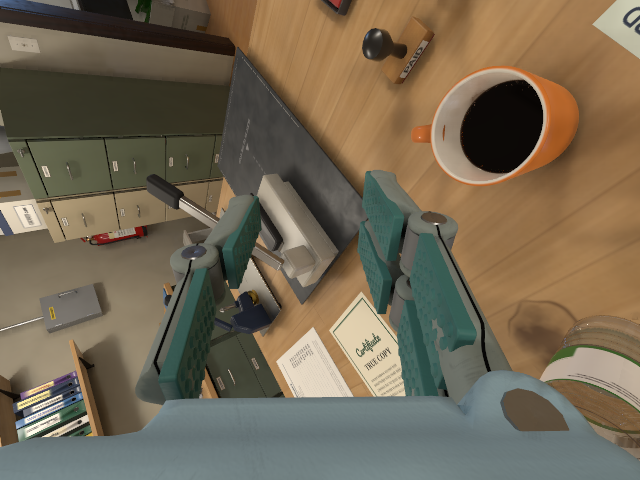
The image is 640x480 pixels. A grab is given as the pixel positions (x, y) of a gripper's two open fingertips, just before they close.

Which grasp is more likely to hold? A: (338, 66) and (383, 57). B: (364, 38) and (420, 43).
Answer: B

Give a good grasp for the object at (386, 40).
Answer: [[377, 65], [401, 27]]

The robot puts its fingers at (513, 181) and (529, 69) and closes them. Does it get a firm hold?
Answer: Yes

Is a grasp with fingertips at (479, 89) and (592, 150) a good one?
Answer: No

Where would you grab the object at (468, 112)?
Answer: [[508, 181], [529, 69]]

